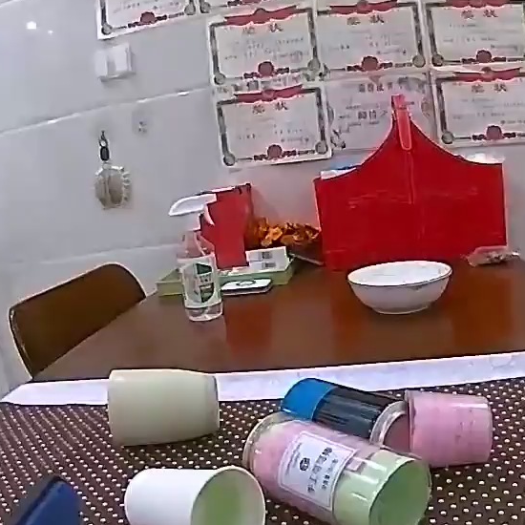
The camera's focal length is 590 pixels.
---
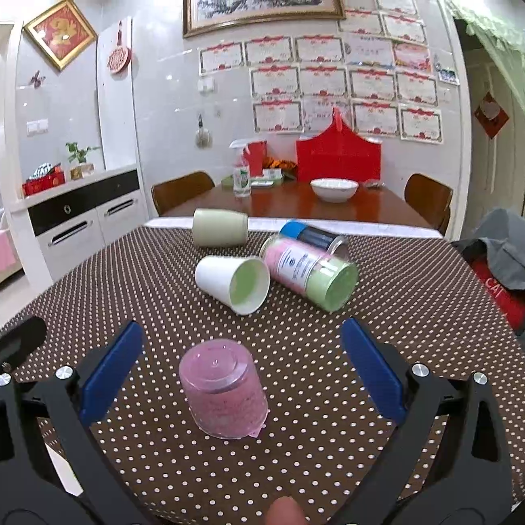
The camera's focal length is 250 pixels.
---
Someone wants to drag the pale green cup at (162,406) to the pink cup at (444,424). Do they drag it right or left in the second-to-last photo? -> Right
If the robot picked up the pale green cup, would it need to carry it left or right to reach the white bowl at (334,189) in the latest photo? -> Right
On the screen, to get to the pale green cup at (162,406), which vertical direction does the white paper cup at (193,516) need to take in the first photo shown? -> Up
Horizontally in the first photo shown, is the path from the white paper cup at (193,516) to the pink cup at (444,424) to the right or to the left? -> Right
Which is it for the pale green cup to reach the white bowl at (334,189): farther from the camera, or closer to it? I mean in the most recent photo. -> Farther
